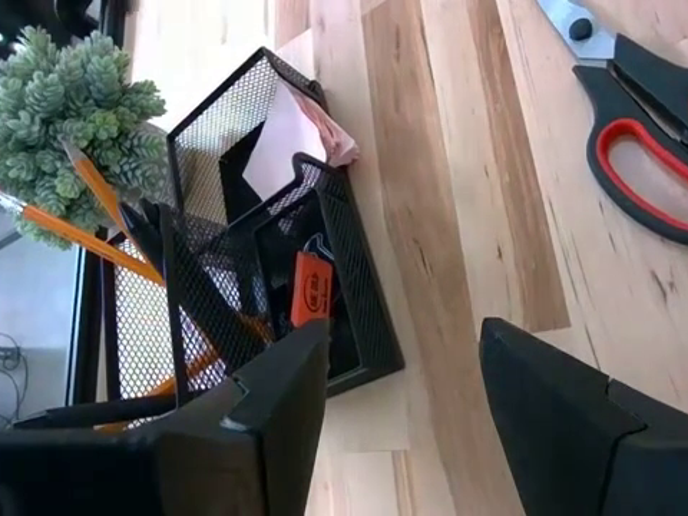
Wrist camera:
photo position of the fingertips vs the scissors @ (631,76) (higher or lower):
lower
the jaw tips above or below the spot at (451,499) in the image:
above
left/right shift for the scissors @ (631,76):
right 10.5 cm
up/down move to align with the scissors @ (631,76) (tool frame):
up 6.3 cm
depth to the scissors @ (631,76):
20.6 cm
